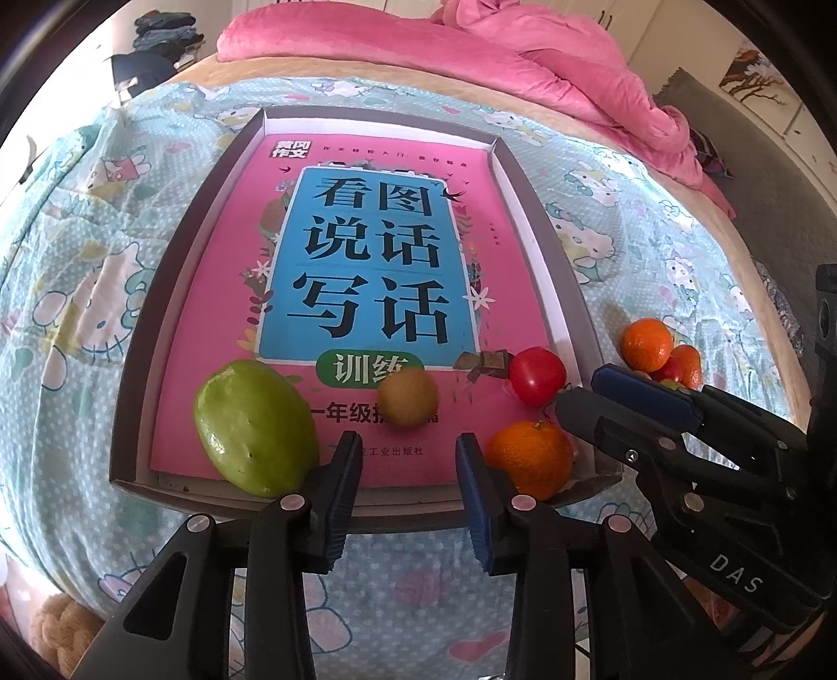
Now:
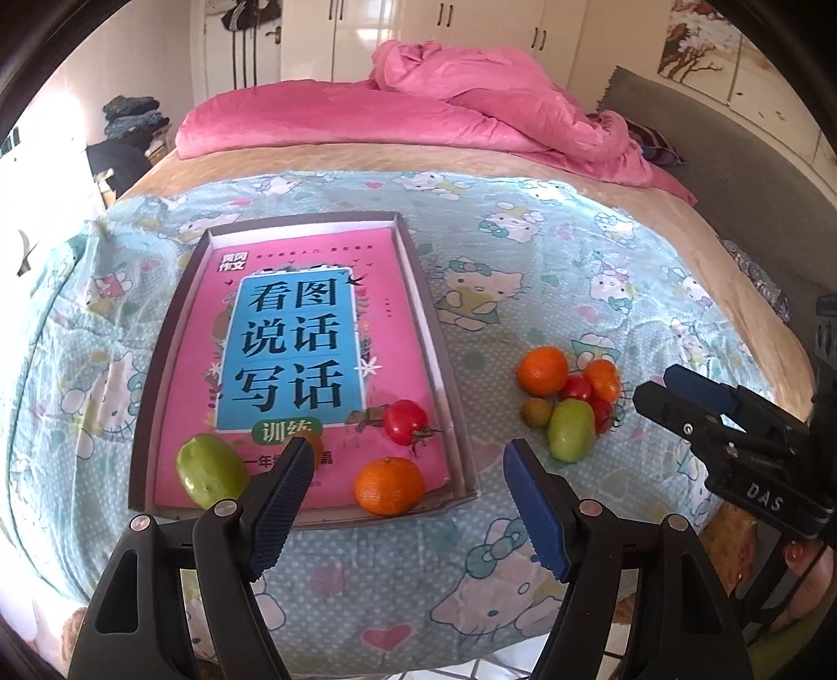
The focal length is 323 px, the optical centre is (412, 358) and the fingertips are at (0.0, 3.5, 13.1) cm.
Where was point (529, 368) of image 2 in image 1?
[636, 338]
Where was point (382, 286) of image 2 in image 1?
[483, 209]
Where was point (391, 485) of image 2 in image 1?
[545, 457]
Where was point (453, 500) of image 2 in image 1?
[598, 482]
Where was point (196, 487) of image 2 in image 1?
[230, 451]
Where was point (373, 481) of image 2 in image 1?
[520, 450]
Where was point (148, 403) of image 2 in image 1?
[154, 310]
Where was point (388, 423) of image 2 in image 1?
[519, 373]
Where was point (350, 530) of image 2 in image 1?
[455, 516]
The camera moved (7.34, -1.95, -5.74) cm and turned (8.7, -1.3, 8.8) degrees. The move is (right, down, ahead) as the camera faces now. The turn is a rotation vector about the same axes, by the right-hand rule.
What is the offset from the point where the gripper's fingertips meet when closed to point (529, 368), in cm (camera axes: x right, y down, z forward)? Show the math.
In image 1: (636, 338)
Lens distortion: too large to triangulate
Estimated depth ≈ 24.8 cm
Right of the camera ≈ 9.4 cm
Down from the camera ≈ 0.8 cm
From the fingertips = (right, down, depth) − fingertips = (9.4, 0.8, 24.8) − (0.0, 3.5, 13.1) = (9.4, -2.7, 11.7) cm
Would the fingertips close on that exact spot? no
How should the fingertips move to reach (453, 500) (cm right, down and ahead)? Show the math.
In image 1: (598, 482)
Lens distortion: too large to triangulate
Estimated depth ≈ 17.0 cm
Right of the camera ≈ 2.4 cm
Down from the camera ≈ 8.1 cm
From the fingertips = (right, down, depth) − fingertips = (2.4, 8.1, 17.0) − (0.0, 3.5, 13.1) = (2.4, 4.6, 3.9) cm
Would the fingertips close on that exact spot? no
